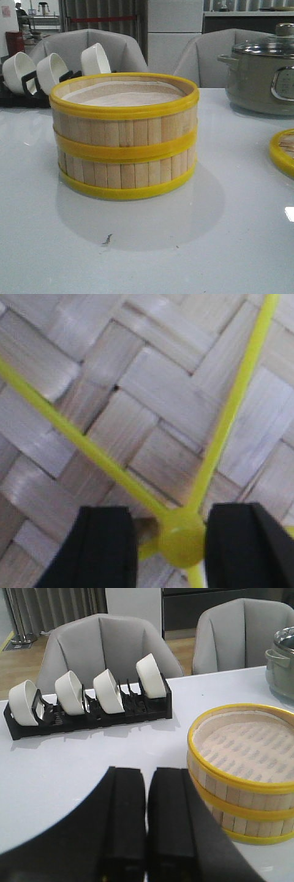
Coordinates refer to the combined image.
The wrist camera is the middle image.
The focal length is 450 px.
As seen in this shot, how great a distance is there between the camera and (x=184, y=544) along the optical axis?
125mm

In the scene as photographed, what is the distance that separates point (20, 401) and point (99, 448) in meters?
0.030

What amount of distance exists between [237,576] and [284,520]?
0.191 ft

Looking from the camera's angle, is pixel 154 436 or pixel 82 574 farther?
pixel 154 436

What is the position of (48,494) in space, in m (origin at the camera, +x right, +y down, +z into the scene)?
(-0.031, 0.017, 0.144)

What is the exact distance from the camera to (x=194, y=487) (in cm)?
13.6

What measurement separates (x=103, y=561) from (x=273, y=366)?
0.273 ft

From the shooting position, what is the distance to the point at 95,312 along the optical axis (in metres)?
0.142

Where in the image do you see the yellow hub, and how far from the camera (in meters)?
[182, 540], 0.125 meters

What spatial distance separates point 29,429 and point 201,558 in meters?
0.066

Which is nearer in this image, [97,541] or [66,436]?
[97,541]

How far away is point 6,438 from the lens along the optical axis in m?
0.146

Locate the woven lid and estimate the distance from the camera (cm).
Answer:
[149,391], 13.9 cm

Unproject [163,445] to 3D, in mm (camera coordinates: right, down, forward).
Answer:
(5, 1, 137)

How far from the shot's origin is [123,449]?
13.8 centimetres

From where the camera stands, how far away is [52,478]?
5.65 inches

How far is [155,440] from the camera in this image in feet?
0.451

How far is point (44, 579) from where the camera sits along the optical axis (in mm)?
86
